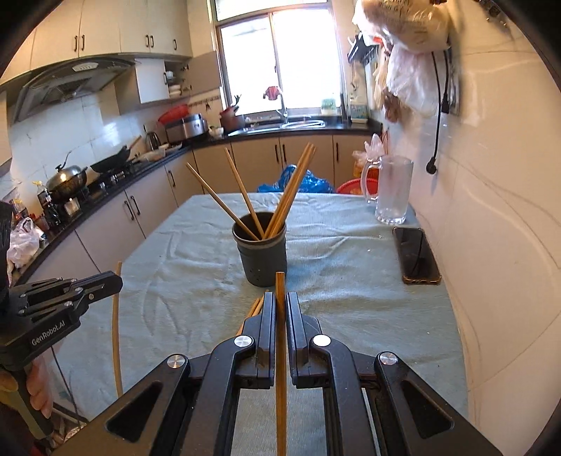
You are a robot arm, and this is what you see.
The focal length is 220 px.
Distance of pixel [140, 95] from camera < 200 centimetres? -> Yes.
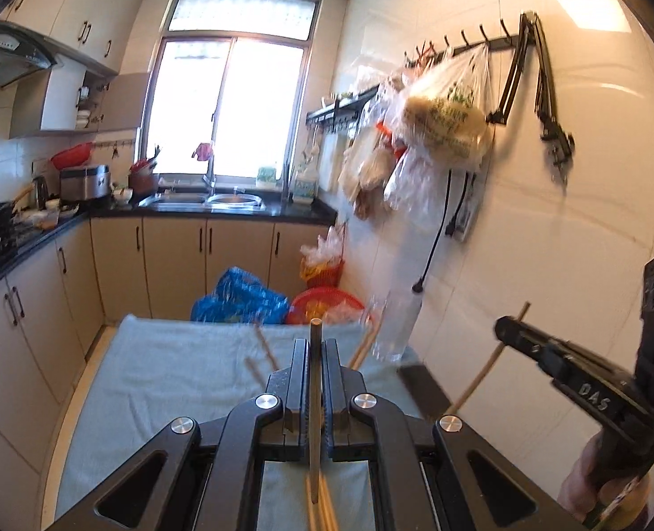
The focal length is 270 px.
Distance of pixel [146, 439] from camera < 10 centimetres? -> No.
